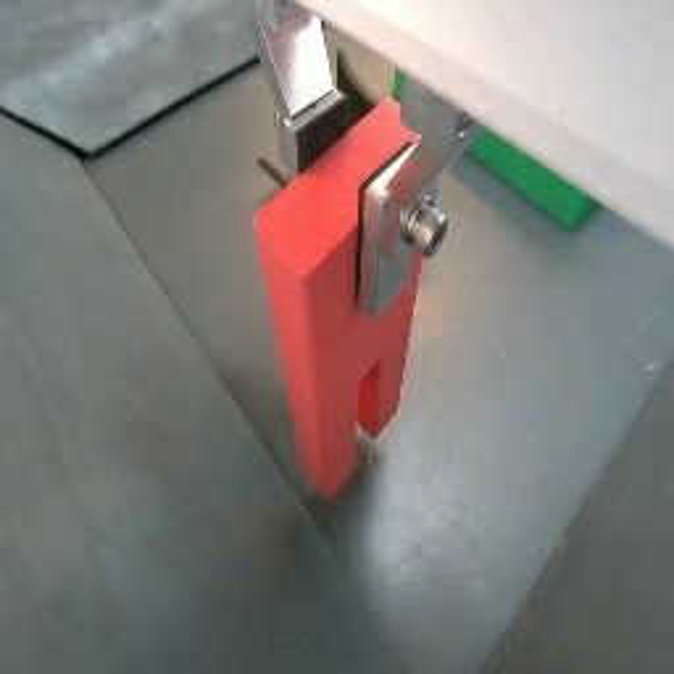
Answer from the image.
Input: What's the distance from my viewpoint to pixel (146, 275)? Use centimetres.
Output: Approx. 34.9 cm
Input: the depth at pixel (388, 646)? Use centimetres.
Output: Approx. 22.9 cm
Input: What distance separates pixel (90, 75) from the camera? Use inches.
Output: Approx. 17.6 in
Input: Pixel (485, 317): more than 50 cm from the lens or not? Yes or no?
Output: No
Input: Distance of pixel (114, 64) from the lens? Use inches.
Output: Approx. 17.9 in
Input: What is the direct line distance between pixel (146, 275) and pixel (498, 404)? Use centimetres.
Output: Approx. 29.4 cm
